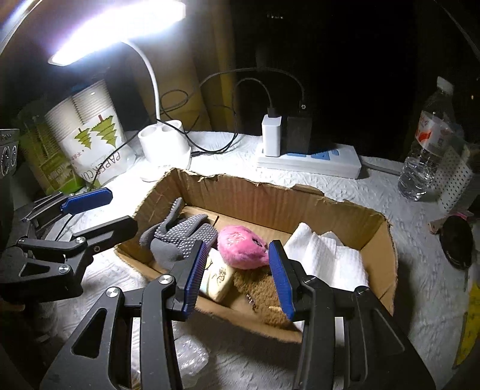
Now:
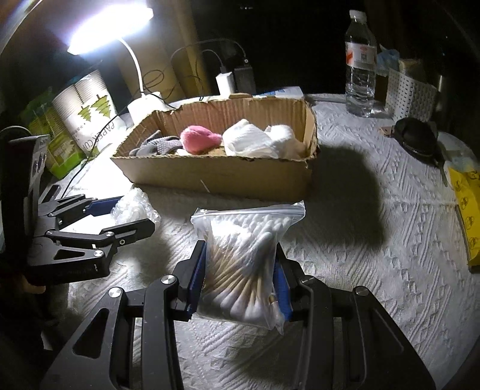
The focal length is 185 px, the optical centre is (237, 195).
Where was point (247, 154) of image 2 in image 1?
hidden
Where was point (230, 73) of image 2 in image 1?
[280, 119]
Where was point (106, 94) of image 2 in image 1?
[111, 113]
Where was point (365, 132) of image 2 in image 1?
[416, 229]
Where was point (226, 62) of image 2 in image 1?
[276, 102]
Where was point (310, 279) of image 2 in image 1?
on the gripper
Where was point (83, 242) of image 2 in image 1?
on the gripper
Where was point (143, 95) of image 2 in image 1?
[159, 124]
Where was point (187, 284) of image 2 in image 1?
on the gripper
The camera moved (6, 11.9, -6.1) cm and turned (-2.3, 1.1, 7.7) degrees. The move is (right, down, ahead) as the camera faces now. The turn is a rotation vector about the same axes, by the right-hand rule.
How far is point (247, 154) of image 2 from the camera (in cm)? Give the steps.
Match in image 1: hidden, so can't triangulate
Depth by eye ≈ 15.2 cm
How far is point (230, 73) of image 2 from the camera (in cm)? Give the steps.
Match in image 1: (280, 119)
Lens distortion: too large to triangulate
Depth by eye ≈ 32.0 cm
